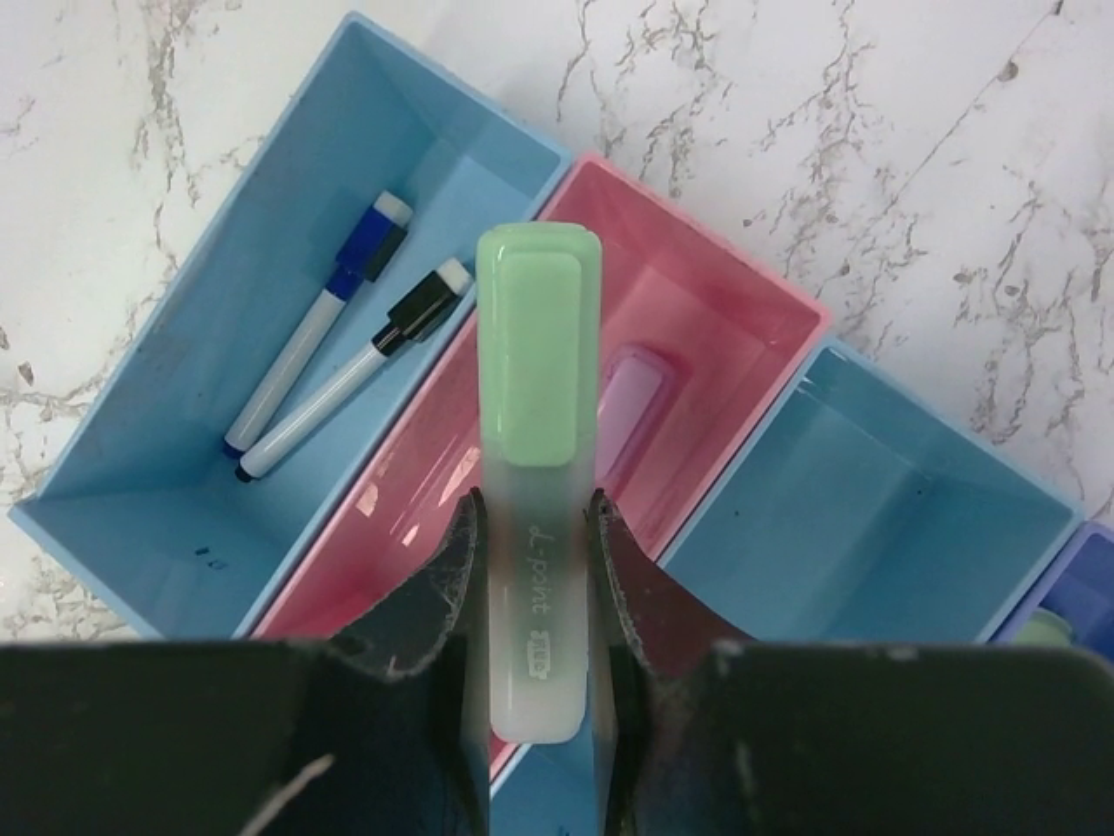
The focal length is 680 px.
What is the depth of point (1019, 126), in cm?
22.5
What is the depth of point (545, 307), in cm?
12.1
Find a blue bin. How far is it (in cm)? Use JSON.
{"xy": [860, 521], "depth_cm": 22.8}
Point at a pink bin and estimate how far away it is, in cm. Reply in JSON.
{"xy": [718, 331], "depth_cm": 23.2}
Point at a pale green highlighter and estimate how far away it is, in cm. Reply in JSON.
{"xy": [535, 269], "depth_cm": 11.9}
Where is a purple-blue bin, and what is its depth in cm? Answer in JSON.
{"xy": [1073, 587], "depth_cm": 22.2}
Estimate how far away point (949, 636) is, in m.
0.168
